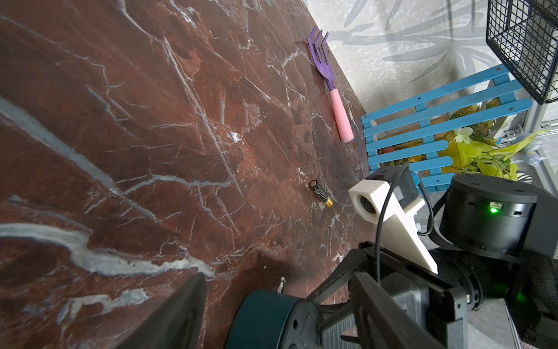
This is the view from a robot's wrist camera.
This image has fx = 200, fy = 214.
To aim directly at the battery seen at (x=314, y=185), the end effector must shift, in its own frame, down.
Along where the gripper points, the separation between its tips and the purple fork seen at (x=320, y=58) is 38.7 cm.
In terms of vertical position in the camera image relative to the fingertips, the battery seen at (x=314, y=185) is further up.
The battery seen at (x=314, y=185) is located 19.3 cm from the end effector's fingertips.
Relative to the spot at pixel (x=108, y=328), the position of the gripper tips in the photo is higher.
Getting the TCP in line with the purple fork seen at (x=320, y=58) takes 8.7 cm right and 10.3 cm up.
